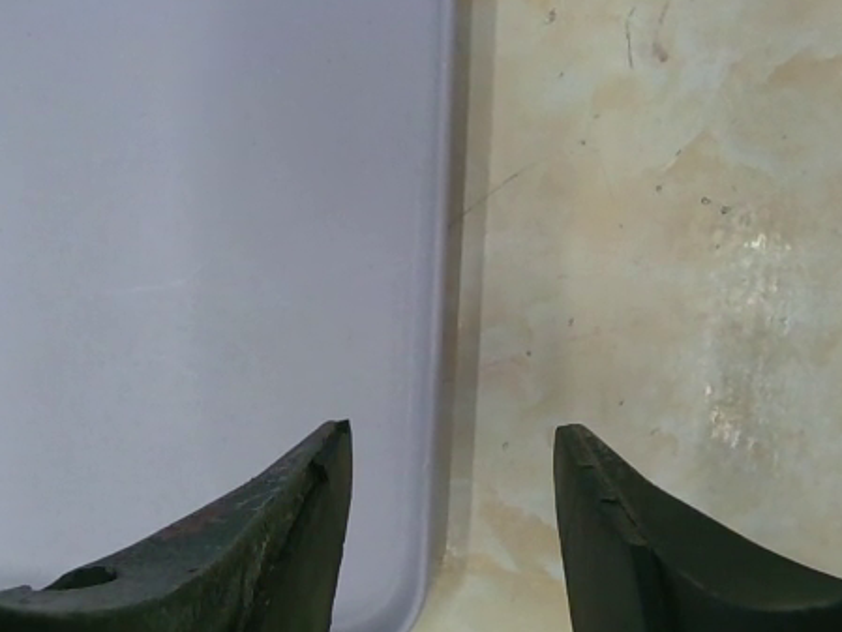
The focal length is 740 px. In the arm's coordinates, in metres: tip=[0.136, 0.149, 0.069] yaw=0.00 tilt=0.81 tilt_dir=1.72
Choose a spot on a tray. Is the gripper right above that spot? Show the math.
Tray: at (162, 105)
Spot straight below the gripper: (490, 400)
Offset right in the picture ≈ -0.095 m
Offset up in the picture ≈ 0.084 m
Picture right, in the arm's axes = (cos(yaw), sin(yaw)) = (cos(0.00), sin(0.00)) = (1.000, 0.000)
Picture up, in the arm's axes = (-sin(yaw), cos(yaw)) = (0.000, 1.000)
Move = offset right × picture right + offset up × picture up = -0.095 × (1.000, 0.000) + 0.084 × (0.000, 1.000) = (-0.095, 0.084) m
Goal = tip + move = (0.136, 0.149) + (-0.095, 0.084) = (0.041, 0.233) m
Length of the move = √((-0.095)² + 0.084²) = 0.127 m
Lined up (within 0.02 m)? 0.127 ≥ 0.02, so no
